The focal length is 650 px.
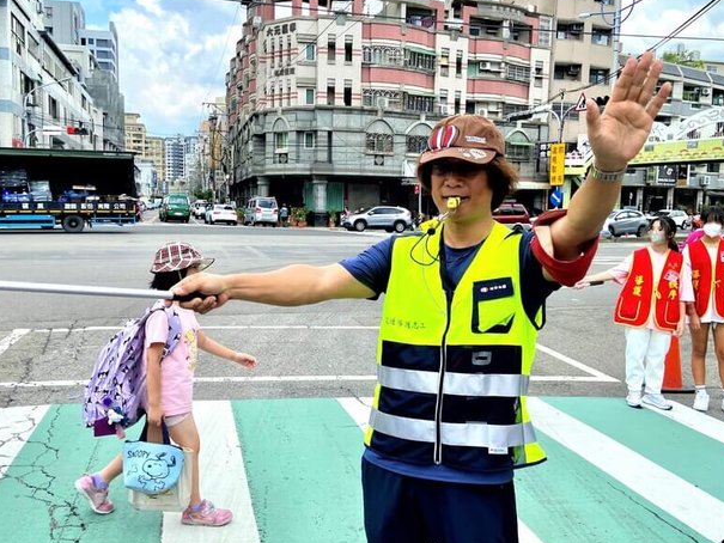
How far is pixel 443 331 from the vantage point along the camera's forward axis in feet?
6.59

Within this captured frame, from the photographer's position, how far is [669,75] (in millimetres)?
58304

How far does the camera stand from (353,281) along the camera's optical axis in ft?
7.50

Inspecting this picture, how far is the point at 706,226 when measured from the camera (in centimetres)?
625

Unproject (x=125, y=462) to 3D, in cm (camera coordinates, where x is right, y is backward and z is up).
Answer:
(-117, -315, -94)

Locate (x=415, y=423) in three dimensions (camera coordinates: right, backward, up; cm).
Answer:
(17, -202, -48)

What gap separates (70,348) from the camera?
7.67 m

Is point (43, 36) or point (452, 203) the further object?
point (43, 36)

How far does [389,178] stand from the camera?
5352cm

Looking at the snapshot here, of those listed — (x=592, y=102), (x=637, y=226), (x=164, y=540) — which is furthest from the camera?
(x=637, y=226)

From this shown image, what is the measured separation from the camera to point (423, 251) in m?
2.15

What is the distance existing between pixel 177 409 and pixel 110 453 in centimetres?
154

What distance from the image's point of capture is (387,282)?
2288mm

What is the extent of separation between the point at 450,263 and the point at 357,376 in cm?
496

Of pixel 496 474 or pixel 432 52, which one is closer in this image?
pixel 496 474

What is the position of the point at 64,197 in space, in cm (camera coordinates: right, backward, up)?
(-1402, -3010, 346)

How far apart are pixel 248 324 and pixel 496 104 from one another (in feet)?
170

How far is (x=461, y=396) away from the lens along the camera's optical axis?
2.00 meters

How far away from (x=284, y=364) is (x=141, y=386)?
13.1 feet

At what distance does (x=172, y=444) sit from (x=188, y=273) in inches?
37.1

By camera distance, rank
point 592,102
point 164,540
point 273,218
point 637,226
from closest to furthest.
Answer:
point 592,102 < point 164,540 < point 637,226 < point 273,218

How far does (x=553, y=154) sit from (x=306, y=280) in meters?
28.1

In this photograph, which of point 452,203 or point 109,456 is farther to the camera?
point 109,456
